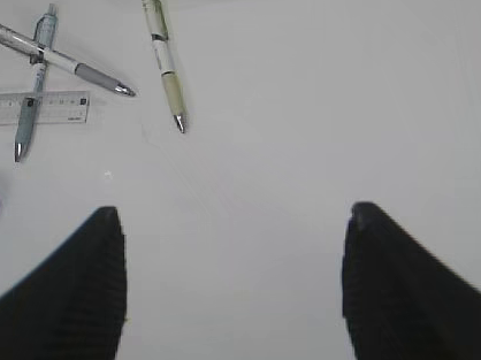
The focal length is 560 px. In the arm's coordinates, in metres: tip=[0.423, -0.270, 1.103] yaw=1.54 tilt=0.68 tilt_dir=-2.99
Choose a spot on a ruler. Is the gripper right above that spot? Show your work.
Ruler: pixel (61, 107)
Where the gripper would land: (282, 234)
Offset right in the image ≈ -0.191 m
Offset up in the image ≈ 0.110 m
Image right, in the arm's axes = (cos(yaw), sin(yaw)) = (cos(1.54), sin(1.54)) = (0.031, 1.000)
Image up, in the arm's axes = (-sin(yaw), cos(yaw)) = (-1.000, 0.031)
Move = offset right * image right + offset up * image up = -0.191 * (0.031, 1.000) + 0.110 * (-1.000, 0.031) = (-0.116, -0.188) m
Target = tip + move = (0.423, -0.270) + (-0.116, -0.188) = (0.307, -0.458) m
Length of the move = sqrt((-0.116)^2 + (-0.188)^2) = 0.221 m
Lined up (within 0.02 m)? 0.221 >= 0.02, so no
